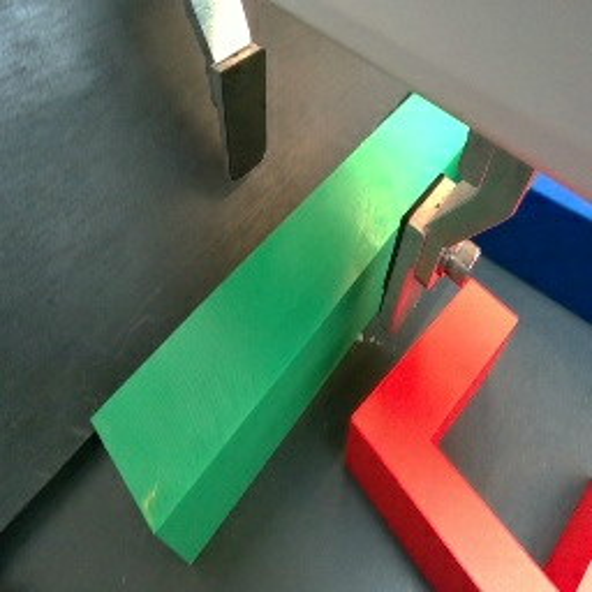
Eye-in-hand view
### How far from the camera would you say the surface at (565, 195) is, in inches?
About 6.0 in.

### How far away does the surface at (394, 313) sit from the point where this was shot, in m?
About 0.124 m.

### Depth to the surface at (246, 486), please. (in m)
About 0.137 m.

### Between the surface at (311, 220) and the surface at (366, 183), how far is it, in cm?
About 3.1 cm.

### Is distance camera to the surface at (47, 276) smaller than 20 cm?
Yes.

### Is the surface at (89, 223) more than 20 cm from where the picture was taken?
No.

